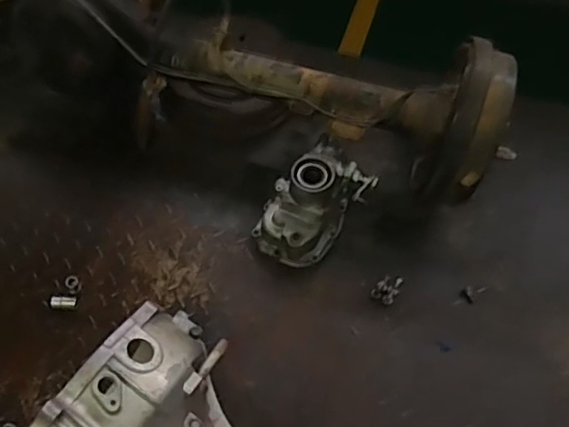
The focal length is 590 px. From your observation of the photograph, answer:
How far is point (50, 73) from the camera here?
38.67 inches

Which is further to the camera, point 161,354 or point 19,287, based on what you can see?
point 19,287

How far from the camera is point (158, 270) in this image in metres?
0.955

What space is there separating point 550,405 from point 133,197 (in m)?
0.741

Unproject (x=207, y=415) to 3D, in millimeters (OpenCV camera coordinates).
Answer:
(-98, 254, 719)

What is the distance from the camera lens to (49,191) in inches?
40.00

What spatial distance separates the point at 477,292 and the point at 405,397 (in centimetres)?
22.3

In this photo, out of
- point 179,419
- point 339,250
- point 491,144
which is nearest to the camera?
point 179,419

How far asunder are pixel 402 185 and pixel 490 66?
0.917 feet

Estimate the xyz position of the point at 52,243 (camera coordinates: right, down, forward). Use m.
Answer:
(-0.395, 0.051, 0.957)

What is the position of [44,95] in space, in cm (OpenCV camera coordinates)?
(-42.8, -20.8, 101.8)

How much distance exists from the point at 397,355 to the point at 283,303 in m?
0.193

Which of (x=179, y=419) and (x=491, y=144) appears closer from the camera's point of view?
(x=179, y=419)

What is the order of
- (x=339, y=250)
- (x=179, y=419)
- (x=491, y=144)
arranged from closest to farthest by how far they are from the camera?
1. (x=179, y=419)
2. (x=491, y=144)
3. (x=339, y=250)

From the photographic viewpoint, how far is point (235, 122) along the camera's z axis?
1.078 meters

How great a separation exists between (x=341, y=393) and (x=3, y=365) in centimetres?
51.3

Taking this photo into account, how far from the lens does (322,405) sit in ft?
2.853

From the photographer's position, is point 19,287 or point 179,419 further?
point 19,287

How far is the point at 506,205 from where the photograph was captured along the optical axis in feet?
3.440

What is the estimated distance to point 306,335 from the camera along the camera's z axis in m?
0.920

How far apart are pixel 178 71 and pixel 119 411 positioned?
606mm

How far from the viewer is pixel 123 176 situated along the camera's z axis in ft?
3.420

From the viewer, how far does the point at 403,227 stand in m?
1.031
